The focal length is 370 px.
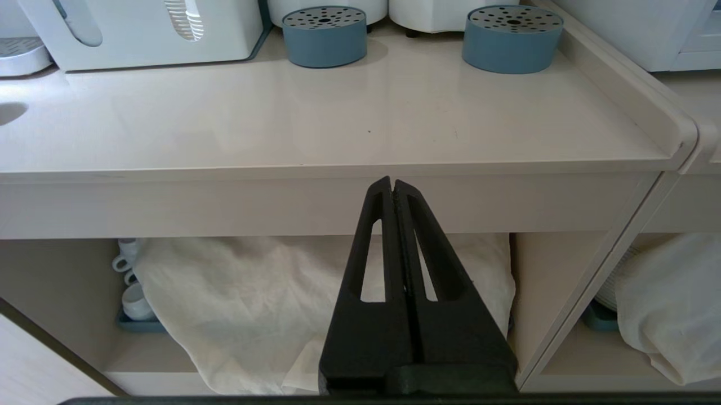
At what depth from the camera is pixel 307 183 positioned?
35.2cm

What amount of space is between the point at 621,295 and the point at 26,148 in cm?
87.0

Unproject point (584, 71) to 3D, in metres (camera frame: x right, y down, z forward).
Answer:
(0.272, -0.165, 0.445)

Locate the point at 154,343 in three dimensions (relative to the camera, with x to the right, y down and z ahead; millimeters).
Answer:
(-419, 278, 735)

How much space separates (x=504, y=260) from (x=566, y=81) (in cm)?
32.7

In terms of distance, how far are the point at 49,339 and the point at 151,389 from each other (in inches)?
9.11

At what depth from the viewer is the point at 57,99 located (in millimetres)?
466

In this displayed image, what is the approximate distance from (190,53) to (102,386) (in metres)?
0.66

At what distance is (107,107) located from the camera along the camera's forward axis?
44.3 centimetres

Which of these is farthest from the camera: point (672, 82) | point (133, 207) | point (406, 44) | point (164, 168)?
point (406, 44)

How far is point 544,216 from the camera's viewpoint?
38.1 centimetres

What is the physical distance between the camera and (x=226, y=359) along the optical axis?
27.14 inches

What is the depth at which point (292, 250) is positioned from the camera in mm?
626

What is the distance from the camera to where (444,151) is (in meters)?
0.34

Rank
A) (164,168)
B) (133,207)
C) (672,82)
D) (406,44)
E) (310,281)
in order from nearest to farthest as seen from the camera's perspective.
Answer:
1. (164,168)
2. (133,207)
3. (672,82)
4. (406,44)
5. (310,281)

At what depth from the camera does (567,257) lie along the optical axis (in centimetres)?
49.2

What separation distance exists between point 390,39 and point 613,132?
13.70 inches

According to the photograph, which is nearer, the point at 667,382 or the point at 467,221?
the point at 467,221

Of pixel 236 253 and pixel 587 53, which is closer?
pixel 587 53

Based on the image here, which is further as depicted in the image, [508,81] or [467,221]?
[508,81]

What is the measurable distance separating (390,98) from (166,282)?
53.5cm

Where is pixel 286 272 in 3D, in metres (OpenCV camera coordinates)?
(-0.130, 0.115, 0.632)

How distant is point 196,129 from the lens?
39.4cm
